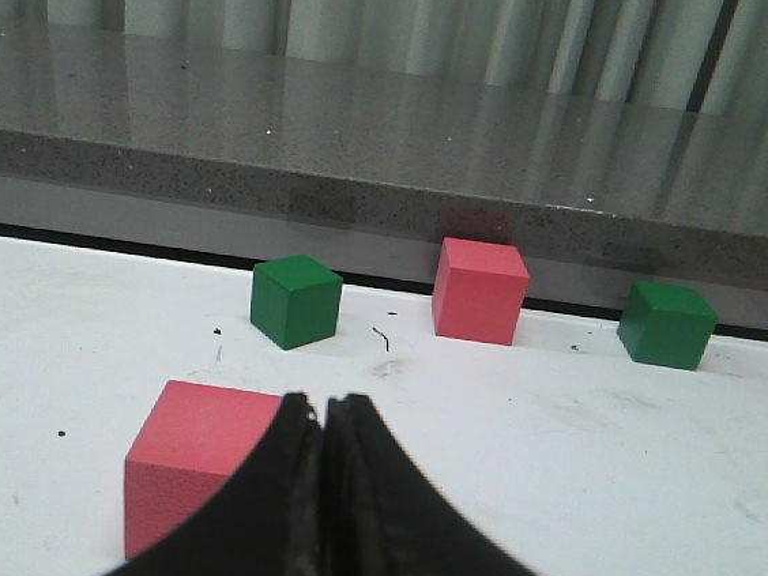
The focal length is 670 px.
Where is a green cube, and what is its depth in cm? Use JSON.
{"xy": [294, 301], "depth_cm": 46.3}
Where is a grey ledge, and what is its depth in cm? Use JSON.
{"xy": [307, 157], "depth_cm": 58.6}
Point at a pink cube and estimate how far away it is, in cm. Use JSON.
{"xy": [198, 458], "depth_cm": 28.3}
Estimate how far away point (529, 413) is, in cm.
44.5
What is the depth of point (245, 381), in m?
0.44
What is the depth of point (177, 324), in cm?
49.3
